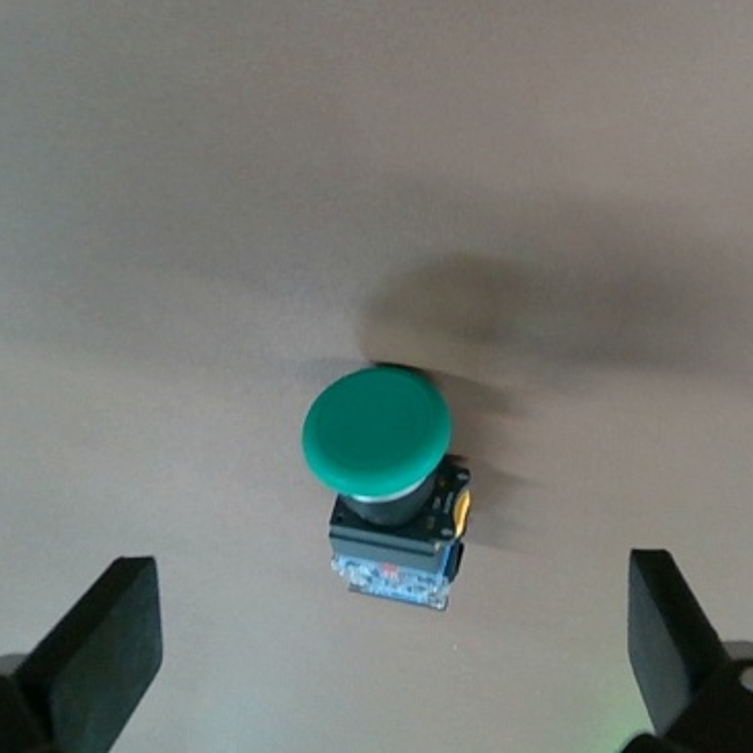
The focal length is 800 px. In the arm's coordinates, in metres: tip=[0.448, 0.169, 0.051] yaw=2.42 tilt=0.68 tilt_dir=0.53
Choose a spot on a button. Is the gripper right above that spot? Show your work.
Button: at (381, 457)
Where the gripper would land: (467, 355)
Gap right in the image ≈ -0.016 m
Gap up in the image ≈ -0.012 m
Image right, in the arm's axes = (cos(yaw), sin(yaw)) = (cos(2.42), sin(2.42)) = (-0.751, 0.661)
Image up, in the arm's axes = (-sin(yaw), cos(yaw)) = (-0.661, -0.751)
Move = gap right × image right + gap up × image up = -0.016 × (-0.751, 0.661) + (-0.012) × (-0.661, -0.751) = (0.020, -0.002) m
Goal = tip + move = (0.448, 0.169) + (0.020, -0.002) = (0.468, 0.167) m
Length of the move = √(0.020² + (-0.002)²) = 0.02010 m
Lined up (within 0.02 m)? 0.02010 ≥ 0.02, so no
